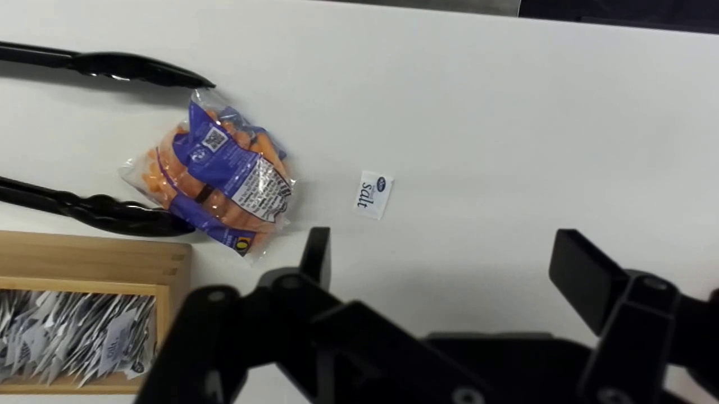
> I'm curious how wide the snack bag is.
Around 9.7 cm, I'd say.
> I want to know how far the snack bag is from the camera.
The snack bag sits about 26.5 cm away.
